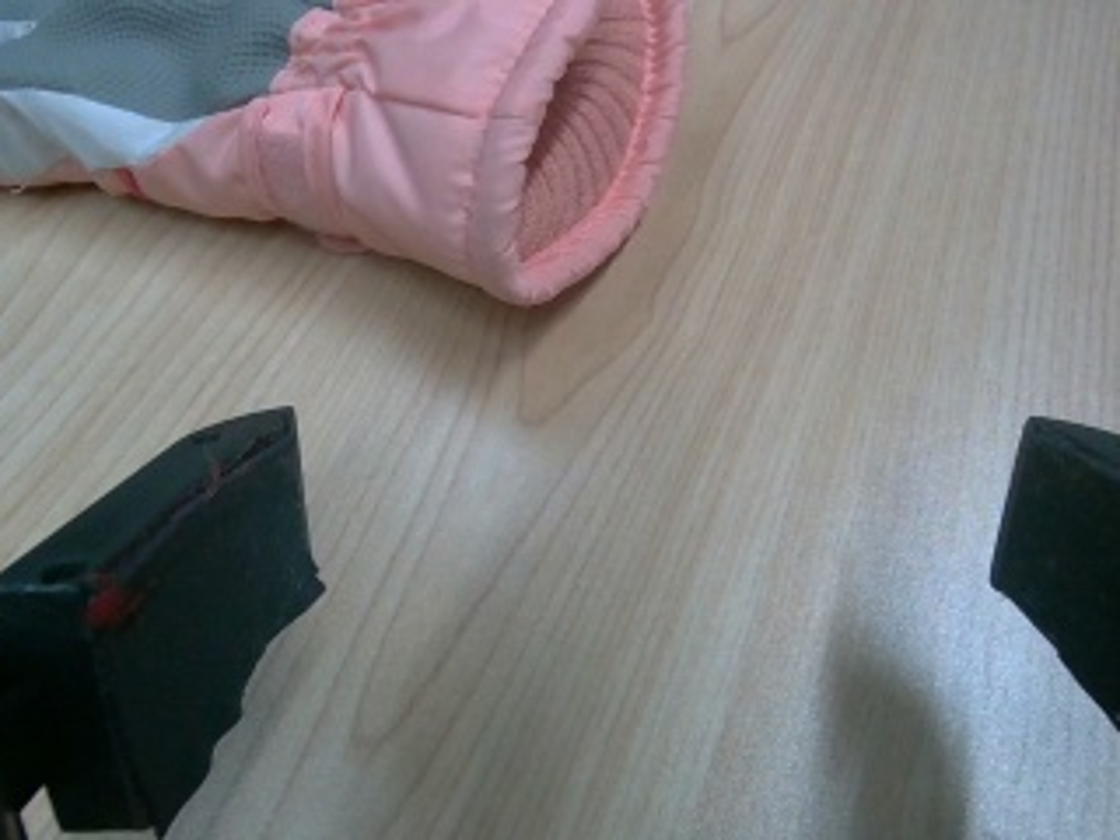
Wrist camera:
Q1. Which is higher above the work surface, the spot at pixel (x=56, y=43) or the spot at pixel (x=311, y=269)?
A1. The one that's higher is the spot at pixel (x=56, y=43).

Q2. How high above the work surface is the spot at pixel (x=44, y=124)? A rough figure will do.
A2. The spot at pixel (x=44, y=124) is 0.02 m above the work surface.

